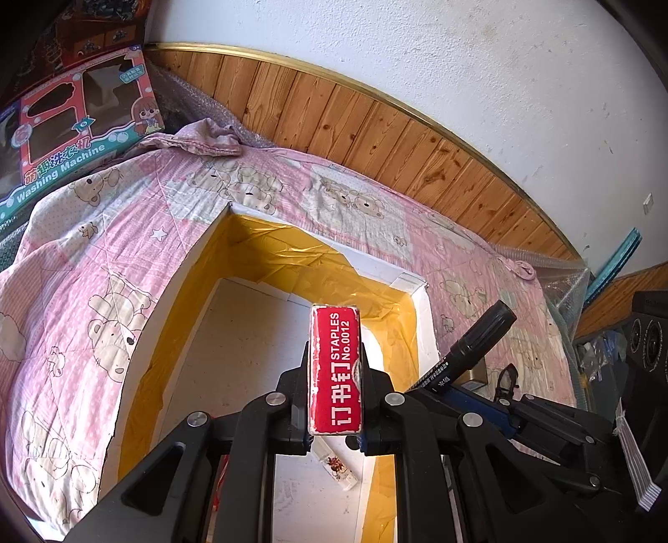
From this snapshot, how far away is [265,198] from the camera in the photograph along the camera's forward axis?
0.44m

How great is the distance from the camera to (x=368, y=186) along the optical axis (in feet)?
1.94

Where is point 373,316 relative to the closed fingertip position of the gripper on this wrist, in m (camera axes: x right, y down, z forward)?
(0.052, 0.008, 0.199)

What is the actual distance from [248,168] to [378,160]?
1.026ft

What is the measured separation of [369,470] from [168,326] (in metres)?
0.26

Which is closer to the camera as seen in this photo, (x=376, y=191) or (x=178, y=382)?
(x=178, y=382)

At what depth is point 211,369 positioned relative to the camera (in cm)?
24.0

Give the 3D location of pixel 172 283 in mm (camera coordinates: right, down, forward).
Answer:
(-117, 0, 159)

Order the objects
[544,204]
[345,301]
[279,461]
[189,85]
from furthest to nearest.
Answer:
1. [544,204]
2. [189,85]
3. [345,301]
4. [279,461]

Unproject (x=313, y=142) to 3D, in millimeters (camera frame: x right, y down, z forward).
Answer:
(-49, -340, 553)

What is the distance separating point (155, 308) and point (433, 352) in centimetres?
22.7

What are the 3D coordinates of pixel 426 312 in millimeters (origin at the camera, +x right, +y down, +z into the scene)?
(95, 30, 249)

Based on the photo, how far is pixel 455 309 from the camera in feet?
1.53

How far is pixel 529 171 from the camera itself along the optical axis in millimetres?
518

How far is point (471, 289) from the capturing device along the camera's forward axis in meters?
0.54

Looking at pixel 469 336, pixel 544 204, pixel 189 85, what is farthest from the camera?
pixel 544 204

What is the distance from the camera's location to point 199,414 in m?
0.07

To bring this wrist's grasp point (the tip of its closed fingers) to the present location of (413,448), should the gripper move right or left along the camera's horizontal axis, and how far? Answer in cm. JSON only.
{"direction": "right", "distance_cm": 2.2}

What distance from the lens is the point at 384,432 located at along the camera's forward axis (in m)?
0.07

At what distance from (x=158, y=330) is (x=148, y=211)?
27.5 centimetres

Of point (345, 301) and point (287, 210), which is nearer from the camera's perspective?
point (345, 301)

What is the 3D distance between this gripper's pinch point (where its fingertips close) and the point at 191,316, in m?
0.17

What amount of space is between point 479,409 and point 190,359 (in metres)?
0.26

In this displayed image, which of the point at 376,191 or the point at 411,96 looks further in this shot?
the point at 376,191

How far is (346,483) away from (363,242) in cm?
39.0

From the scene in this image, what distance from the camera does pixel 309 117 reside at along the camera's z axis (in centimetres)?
50.4

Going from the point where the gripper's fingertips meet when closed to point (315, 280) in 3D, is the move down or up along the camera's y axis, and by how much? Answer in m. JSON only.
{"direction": "up", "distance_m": 0.038}
